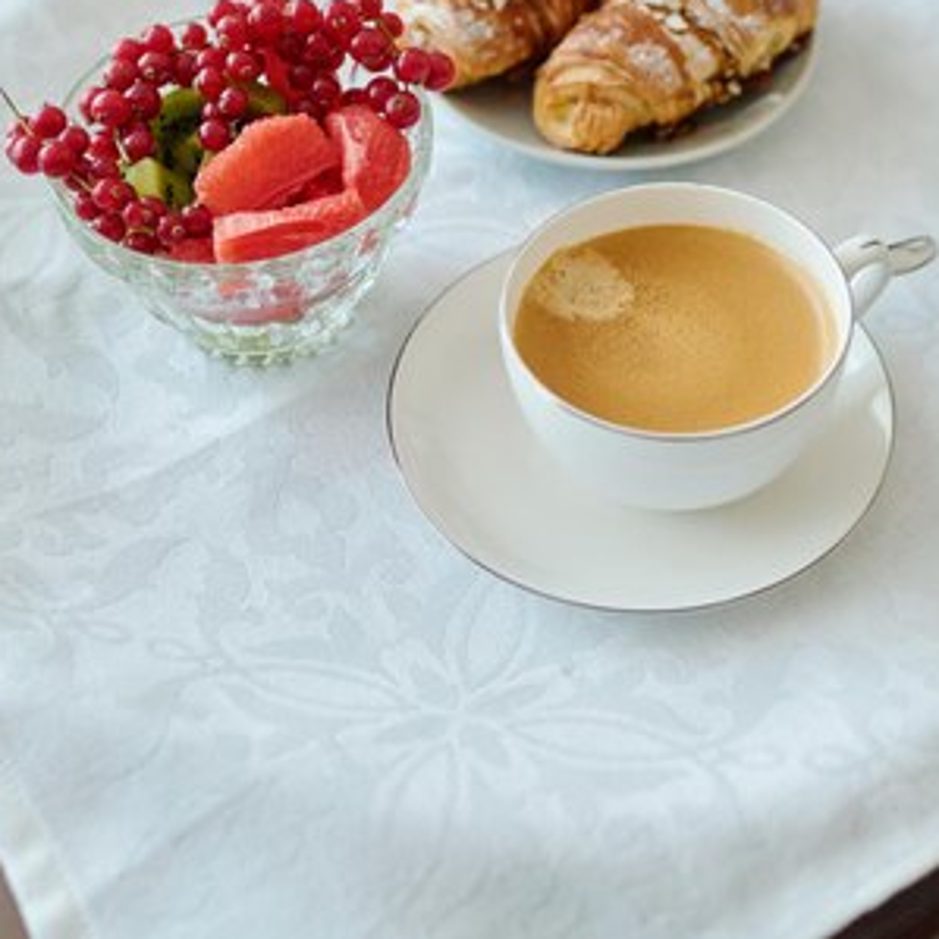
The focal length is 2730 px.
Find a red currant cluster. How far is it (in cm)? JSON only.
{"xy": [215, 105], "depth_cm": 84.6}
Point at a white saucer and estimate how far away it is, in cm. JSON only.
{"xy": [579, 526], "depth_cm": 81.2}
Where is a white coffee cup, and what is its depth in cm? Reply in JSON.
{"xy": [698, 450], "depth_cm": 77.8}
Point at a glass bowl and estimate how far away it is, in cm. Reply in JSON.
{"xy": [262, 287], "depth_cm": 83.5}
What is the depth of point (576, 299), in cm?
83.0
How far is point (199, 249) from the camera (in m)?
0.832
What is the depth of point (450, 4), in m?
0.944
